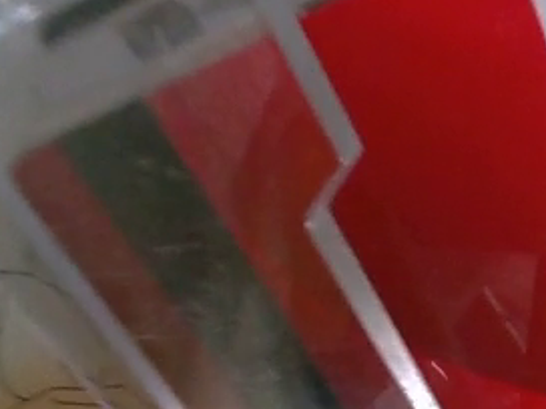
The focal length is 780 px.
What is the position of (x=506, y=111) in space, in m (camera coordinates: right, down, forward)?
(0.023, -0.009, 0.075)

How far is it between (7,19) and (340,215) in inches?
1.68

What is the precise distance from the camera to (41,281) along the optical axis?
97mm

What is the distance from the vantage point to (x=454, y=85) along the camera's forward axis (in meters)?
0.075

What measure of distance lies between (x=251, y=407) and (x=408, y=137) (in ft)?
0.131

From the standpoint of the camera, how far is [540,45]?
0.073m

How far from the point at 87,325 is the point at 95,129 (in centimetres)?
2.7

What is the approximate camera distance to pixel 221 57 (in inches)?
3.13

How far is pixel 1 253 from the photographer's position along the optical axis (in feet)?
0.308

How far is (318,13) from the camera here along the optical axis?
2.98 inches

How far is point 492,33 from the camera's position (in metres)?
0.073

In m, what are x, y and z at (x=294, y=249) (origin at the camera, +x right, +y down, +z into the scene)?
(0.002, 0.005, 0.085)

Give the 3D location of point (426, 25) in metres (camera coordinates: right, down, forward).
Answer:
(0.014, -0.017, 0.074)

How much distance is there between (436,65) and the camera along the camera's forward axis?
0.245 ft

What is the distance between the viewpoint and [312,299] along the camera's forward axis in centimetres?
8.7

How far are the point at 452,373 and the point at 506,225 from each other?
0.065 ft

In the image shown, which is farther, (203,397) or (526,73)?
(203,397)
